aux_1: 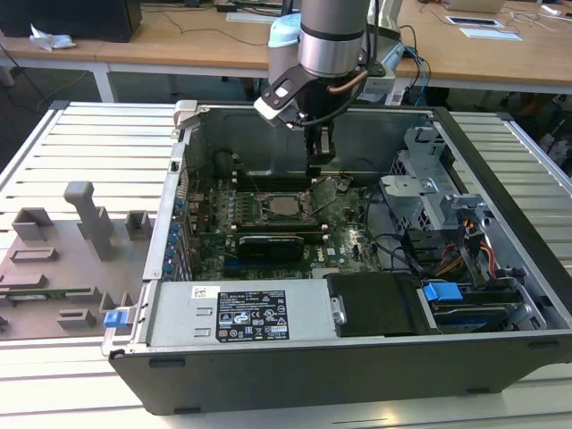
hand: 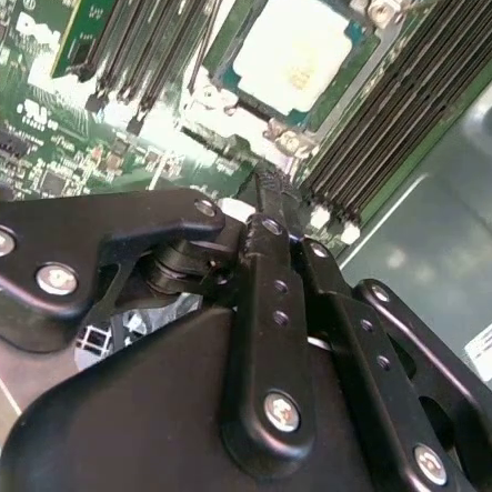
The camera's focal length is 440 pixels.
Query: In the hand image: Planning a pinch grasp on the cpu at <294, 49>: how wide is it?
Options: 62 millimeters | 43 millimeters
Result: 43 millimeters
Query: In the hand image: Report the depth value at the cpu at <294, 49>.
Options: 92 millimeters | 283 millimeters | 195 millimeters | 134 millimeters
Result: 195 millimeters
